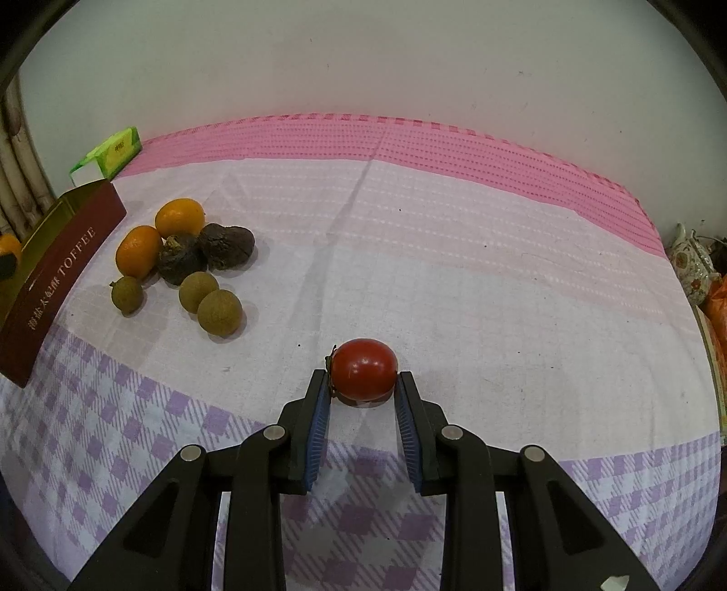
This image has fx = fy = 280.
How wide does the hand have to open to take the tomato at (364, 366)?
28 mm
The tomato at (364, 366) — depth?
110 mm
From the tomato at (364, 366), how far is the dark wrinkled fruit at (228, 247)?
109 mm
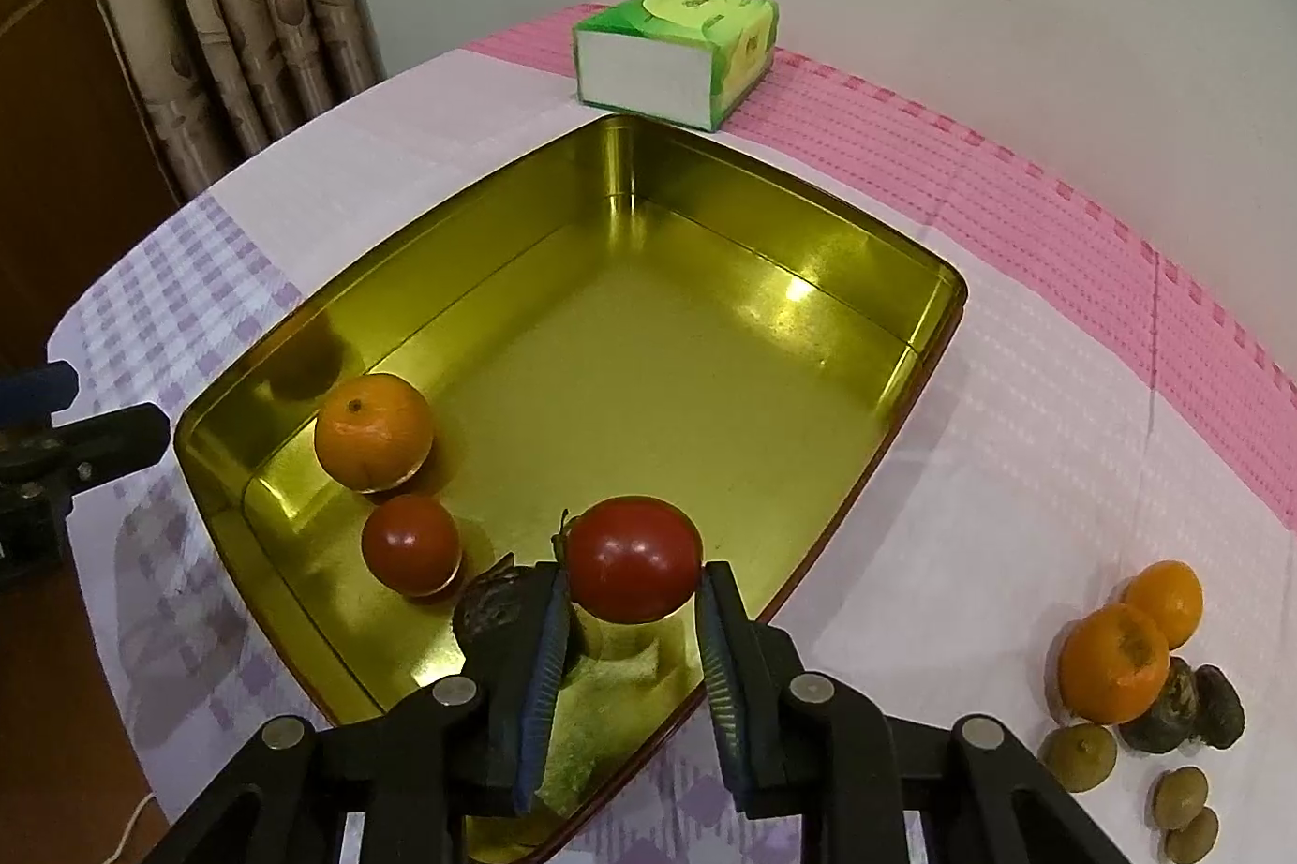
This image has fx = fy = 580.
The tomato at (633, 556) — depth?
110 mm
From the gold tin tray at (638, 310), how far is the brown round fruit at (373, 433)?
118 mm
